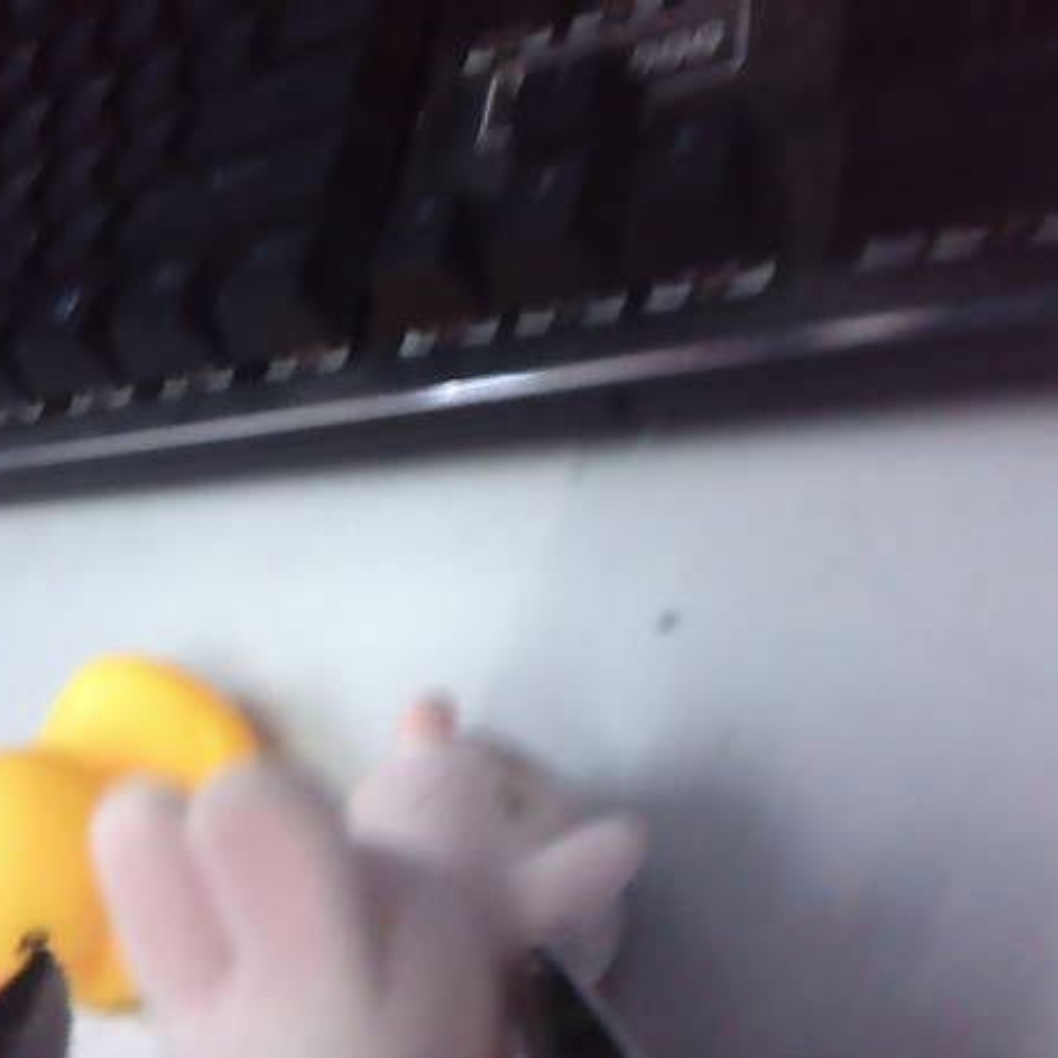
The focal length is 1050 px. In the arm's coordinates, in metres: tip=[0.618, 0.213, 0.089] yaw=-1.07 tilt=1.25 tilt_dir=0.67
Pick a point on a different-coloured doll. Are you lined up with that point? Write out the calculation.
Different-coloured doll: pixel (382, 913)
Going straight down, the gripper lands at: (293, 959)
Error right in the image ≈ 0.013 m
Error up in the image ≈ 0.001 m
Image right, in the arm's axes = (cos(yaw), sin(yaw)) = (cos(-1.07), sin(-1.07)) = (0.480, -0.877)
Image up, in the arm's axes = (-sin(yaw), cos(yaw)) = (0.877, 0.480)
Move = error right × image right + error up × image up = 0.013 × (0.480, -0.877) + 0.001 × (0.877, 0.480) = (0.007, -0.011) m
New position = tip + move = (0.618, 0.213) + (0.007, -0.011) = (0.625, 0.202) m
Distance to move = √(0.007² + (-0.011)²) = 0.013 m
Lined up (within 0.02 m)? 0.013 < 0.02, so yes
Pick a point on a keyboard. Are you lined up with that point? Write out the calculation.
Keyboard: pixel (218, 257)
Going straight down, the gripper lands at: (293, 959)
Error right in the image ≈ -0.023 m
Error up in the image ≈ 0.115 m
Image right, in the arm's axes = (cos(yaw), sin(yaw)) = (cos(-1.07), sin(-1.07)) = (0.480, -0.877)
Image up, in the arm's axes = (-sin(yaw), cos(yaw)) = (0.877, 0.480)
Move = error right × image right + error up × image up = -0.023 × (0.480, -0.877) + 0.115 × (0.877, 0.480) = (0.090, 0.075) m
New position = tip + move = (0.618, 0.213) + (0.090, 0.075) = (0.708, 0.288) m
Distance to move = √(0.090² + 0.075²) = 0.117 m
Lined up (within 0.02 m)? 0.117 ≥ 0.02, so no
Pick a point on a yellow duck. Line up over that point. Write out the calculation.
Yellow duck: pixel (21, 867)
Going straight down, the gripper lands at: (293, 959)
Error right in the image ≈ -0.043 m
Error up in the image ≈ 0.018 m
Image right, in the arm's axes = (cos(yaw), sin(yaw)) = (cos(-1.07), sin(-1.07)) = (0.480, -0.877)
Image up, in the arm's axes = (-sin(yaw), cos(yaw)) = (0.877, 0.480)
Move = error right × image right + error up × image up = -0.043 × (0.480, -0.877) + 0.018 × (0.877, 0.480) = (-0.005, 0.046) m
New position = tip + move = (0.618, 0.213) + (-0.005, 0.046) = (0.613, 0.259) m
Distance to move = √((-0.005)² + 0.046²) = 0.046 m
Lined up to begin with (within 0.02 m)? 0.046 ≥ 0.02, so no
